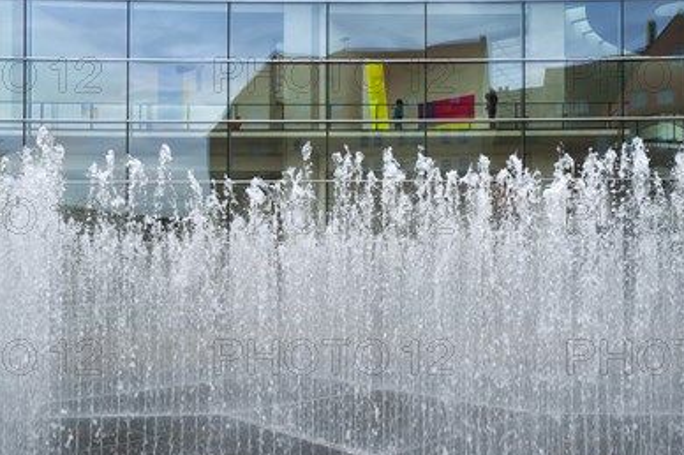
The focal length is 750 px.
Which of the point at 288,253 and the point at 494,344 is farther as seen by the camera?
the point at 288,253

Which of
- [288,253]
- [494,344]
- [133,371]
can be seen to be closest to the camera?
[494,344]

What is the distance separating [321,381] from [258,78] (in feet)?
25.8

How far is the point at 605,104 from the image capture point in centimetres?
1520

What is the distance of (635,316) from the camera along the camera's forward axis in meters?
10.5

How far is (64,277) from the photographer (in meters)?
14.0

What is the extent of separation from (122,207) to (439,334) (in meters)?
9.79

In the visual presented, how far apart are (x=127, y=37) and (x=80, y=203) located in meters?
3.60

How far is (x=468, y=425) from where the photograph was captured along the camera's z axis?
6944 mm

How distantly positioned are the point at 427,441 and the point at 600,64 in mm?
10893

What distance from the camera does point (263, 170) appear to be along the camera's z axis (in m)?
15.8

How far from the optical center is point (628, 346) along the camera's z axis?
933 cm

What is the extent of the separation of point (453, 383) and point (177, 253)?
23.9 feet

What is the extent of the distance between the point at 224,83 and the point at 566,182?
7.32 metres

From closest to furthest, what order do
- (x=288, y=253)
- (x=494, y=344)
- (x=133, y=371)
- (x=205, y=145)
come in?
(x=494, y=344), (x=133, y=371), (x=288, y=253), (x=205, y=145)

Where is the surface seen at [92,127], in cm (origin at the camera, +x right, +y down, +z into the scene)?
(-507, -202, 1568)

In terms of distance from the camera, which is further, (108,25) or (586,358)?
(108,25)

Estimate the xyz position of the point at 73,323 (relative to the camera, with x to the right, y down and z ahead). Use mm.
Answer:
(-4813, 1736, 13641)

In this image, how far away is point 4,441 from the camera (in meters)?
5.91

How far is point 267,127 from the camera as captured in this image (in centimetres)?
1587

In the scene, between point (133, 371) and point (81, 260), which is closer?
point (133, 371)

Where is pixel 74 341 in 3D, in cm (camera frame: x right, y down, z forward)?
(-444, 191, 1265)

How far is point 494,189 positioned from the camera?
612 inches
